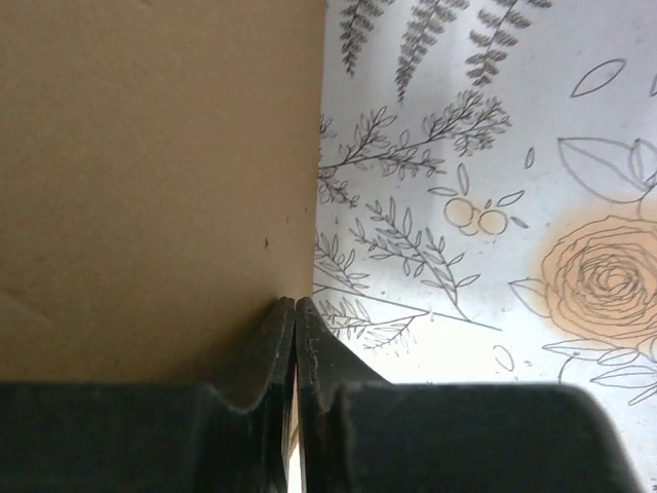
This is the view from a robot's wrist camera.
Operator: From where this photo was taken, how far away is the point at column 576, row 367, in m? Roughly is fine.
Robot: 0.15 meters
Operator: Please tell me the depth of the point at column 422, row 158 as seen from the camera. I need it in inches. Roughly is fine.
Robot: 6 inches
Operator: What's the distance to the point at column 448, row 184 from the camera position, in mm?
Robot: 142 millimeters
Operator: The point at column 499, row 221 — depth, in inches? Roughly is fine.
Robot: 6 inches
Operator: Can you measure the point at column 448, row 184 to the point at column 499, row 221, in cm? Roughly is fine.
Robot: 2 centimeters
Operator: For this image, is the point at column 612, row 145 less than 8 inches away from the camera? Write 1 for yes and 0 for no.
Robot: 1
